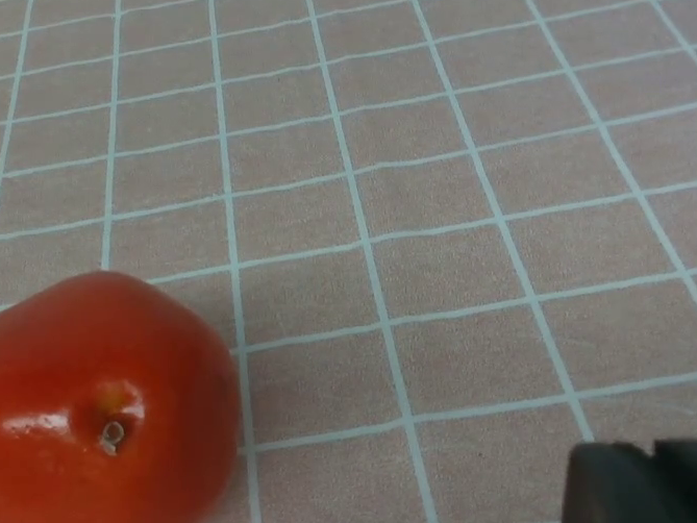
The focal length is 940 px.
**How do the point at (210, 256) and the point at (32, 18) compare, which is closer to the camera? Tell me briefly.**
The nearer one is the point at (210, 256).

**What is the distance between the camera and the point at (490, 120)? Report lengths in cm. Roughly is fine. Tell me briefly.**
39 cm from the camera.

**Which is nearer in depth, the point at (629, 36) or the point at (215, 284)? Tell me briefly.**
The point at (215, 284).

